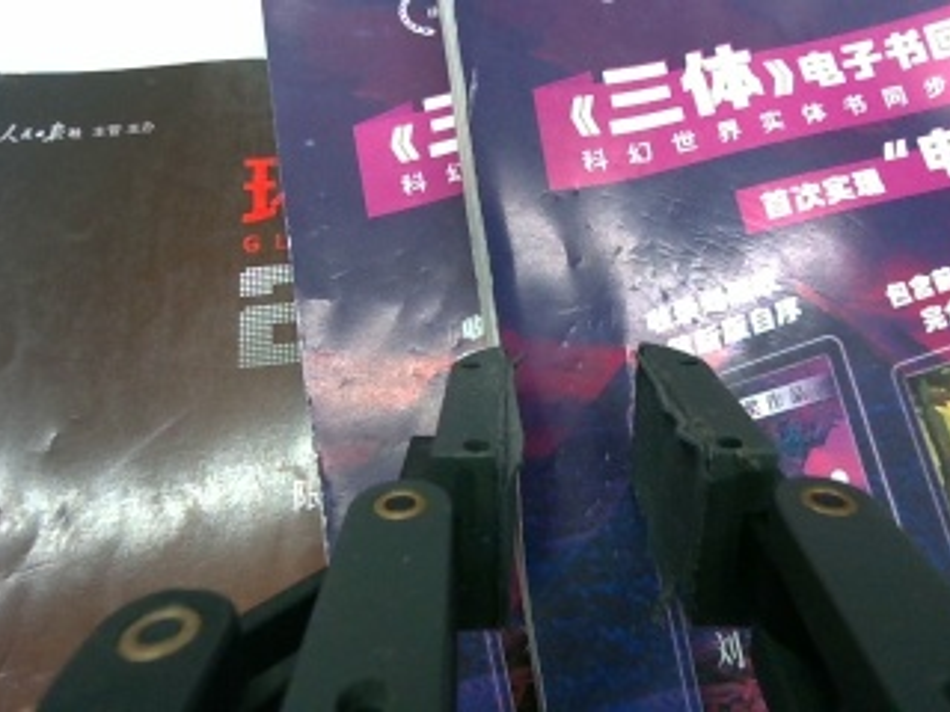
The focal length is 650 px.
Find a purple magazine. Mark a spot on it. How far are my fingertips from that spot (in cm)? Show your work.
Where the fingertips would meet: pixel (577, 398), depth ≈ 11.4 cm
Purple magazine: pixel (393, 318), depth ≈ 10.7 cm
Ahead = object depth - fingertip depth = 10.7 - 11.4 = -0.7 cm
Right of the fingertips ≈ -3.1 cm
Down from the fingertips ≈ -1.4 cm
Total distance = sqrt(ahead^2 + right^2 + down^2) = sqrt((-0.7)^2 + (-3.1)^2 + (-1.4)^2) = 3.5 cm
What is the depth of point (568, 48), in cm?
13.7
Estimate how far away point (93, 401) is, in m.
0.121
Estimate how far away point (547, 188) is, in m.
0.121
